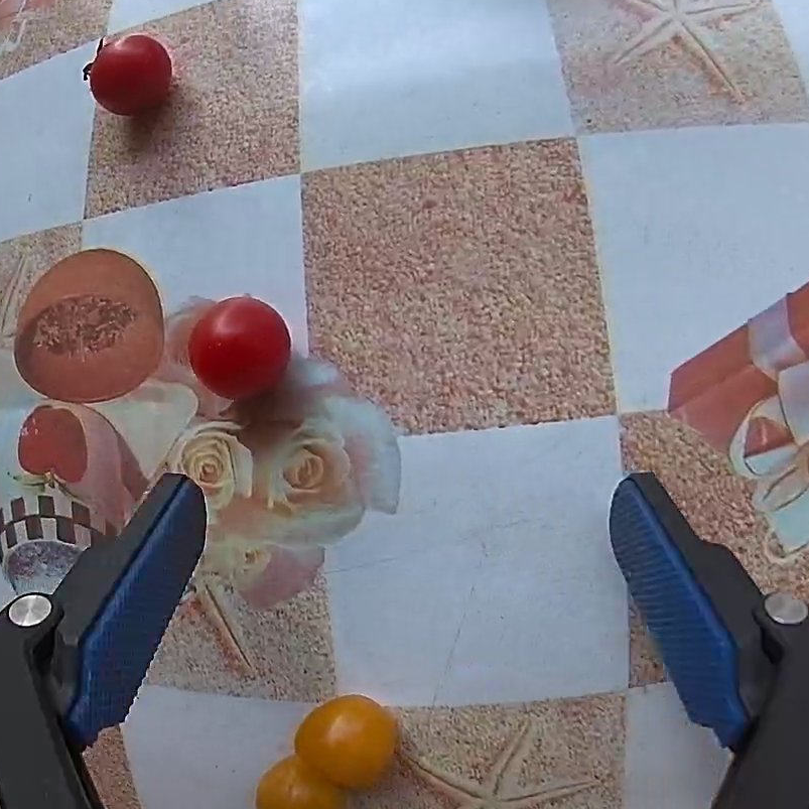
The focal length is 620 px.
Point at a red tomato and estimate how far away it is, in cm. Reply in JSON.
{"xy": [240, 346], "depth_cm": 12.1}
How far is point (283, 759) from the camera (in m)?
0.115
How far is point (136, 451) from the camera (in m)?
0.141
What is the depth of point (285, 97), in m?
0.150
